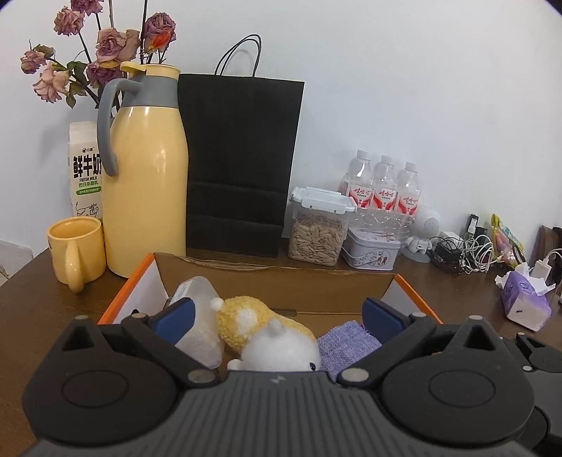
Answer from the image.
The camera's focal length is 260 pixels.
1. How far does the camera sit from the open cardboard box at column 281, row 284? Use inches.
12.6 inches.
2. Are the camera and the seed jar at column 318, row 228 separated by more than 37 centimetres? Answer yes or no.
Yes.
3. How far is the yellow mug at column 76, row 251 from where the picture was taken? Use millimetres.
267 millimetres.
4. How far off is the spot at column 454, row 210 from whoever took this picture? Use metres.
0.623 metres.
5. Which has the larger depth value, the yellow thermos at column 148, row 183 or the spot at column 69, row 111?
The spot at column 69, row 111.
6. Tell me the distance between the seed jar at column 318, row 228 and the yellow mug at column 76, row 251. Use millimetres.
396 millimetres.
